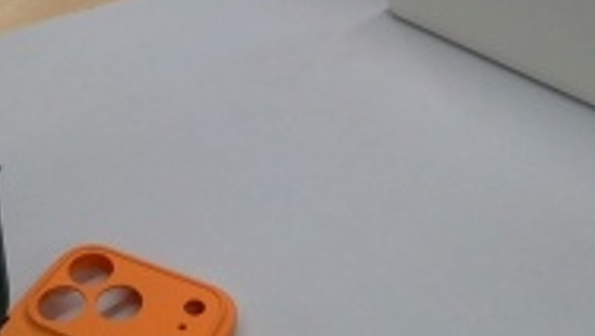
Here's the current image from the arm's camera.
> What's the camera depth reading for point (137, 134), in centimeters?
Estimated at 34.6 cm.
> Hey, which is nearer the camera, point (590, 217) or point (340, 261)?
That's point (340, 261).
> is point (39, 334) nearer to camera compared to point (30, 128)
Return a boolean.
True
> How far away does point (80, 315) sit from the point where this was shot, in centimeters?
24.0 cm, roughly.
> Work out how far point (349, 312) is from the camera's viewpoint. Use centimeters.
Somewhere near 27.4 cm.
